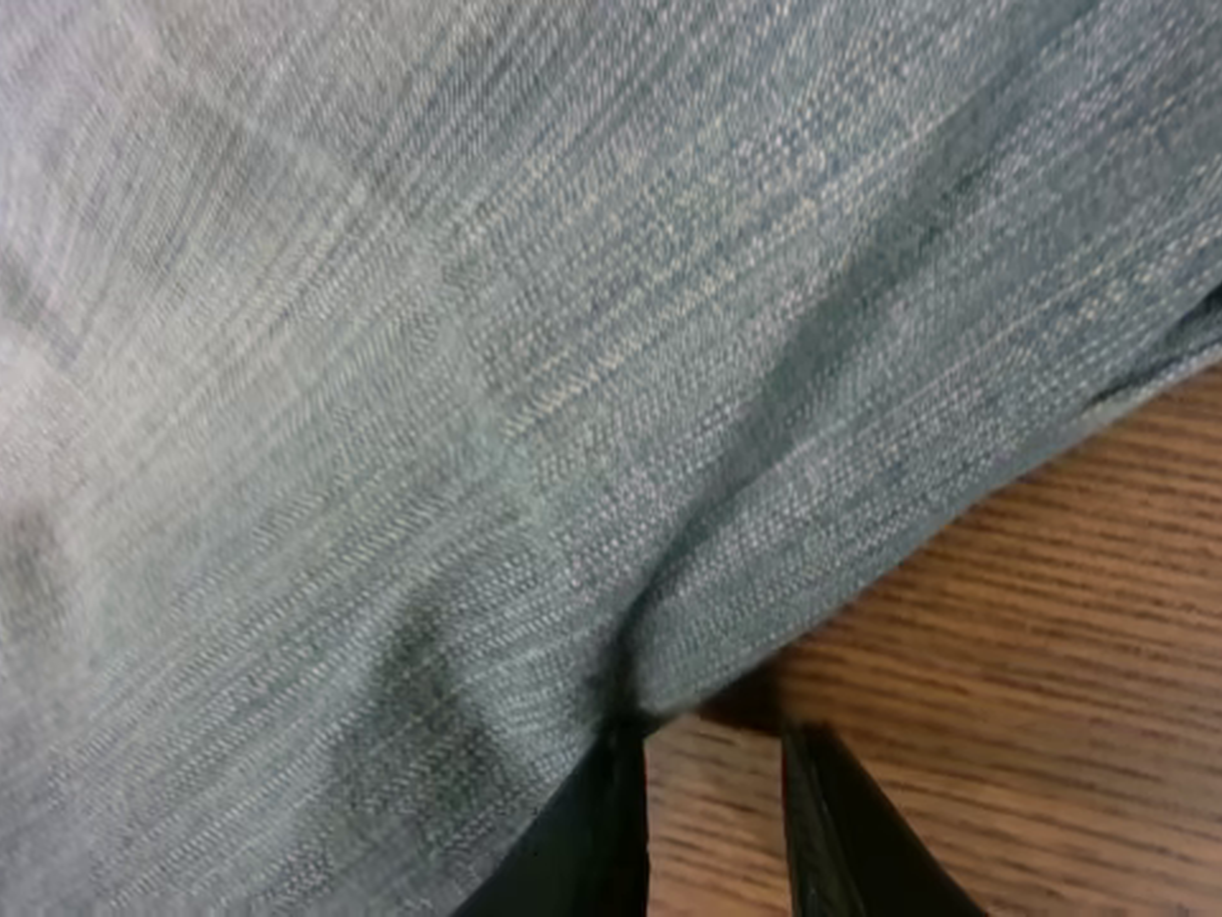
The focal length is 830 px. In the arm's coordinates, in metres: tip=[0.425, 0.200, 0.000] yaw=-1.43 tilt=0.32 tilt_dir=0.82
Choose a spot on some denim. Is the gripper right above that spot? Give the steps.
Denim: at (500, 327)
Going straight down, the gripper lands at: (747, 718)
Error right in the image ≈ -0.034 m
Error up in the image ≈ 0.048 m
Image right, in the arm's axes = (cos(yaw), sin(yaw)) = (cos(-1.43), sin(-1.43)) = (0.140, -0.990)
Image up, in the arm's axes = (-sin(yaw), cos(yaw)) = (0.990, 0.140)
Move = error right * image right + error up * image up = -0.034 * (0.140, -0.990) + 0.048 * (0.990, 0.140) = (0.043, 0.040) m
Goal = tip + move = (0.425, 0.200) + (0.043, 0.040) = (0.468, 0.240) m
Length of the move = sqrt(0.043^2 + 0.040^2) = 0.059 m
Lined up (within 0.02 m)? 0.059 >= 0.02, so no
